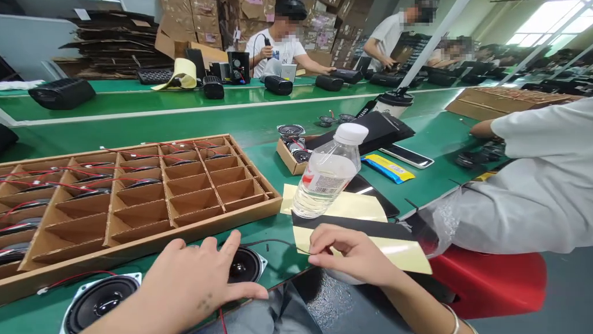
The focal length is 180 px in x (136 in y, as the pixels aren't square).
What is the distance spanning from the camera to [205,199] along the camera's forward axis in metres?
0.296

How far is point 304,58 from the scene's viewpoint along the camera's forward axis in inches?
64.60

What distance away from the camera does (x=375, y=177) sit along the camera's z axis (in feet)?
1.700

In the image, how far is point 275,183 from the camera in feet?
1.400

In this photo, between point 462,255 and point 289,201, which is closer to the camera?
point 289,201

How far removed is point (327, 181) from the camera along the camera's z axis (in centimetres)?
24.8

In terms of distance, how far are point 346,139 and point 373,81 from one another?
1.970 metres

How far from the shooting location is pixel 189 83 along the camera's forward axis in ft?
3.177

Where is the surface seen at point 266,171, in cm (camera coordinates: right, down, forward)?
(-7.8, 1.5, 44.5)

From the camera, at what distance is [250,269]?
224 mm

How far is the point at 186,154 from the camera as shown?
35.4 centimetres

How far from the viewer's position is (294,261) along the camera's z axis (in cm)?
26.8

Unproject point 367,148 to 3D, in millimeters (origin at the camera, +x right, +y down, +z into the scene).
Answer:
(150, -53, 423)

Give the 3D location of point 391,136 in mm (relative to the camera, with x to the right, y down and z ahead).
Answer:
(188, -81, 407)

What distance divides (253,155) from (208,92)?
2.144 feet

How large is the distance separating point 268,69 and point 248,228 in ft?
4.896

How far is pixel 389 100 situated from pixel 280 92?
69.3 centimetres

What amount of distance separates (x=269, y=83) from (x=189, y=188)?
1102mm

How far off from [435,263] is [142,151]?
3.017ft
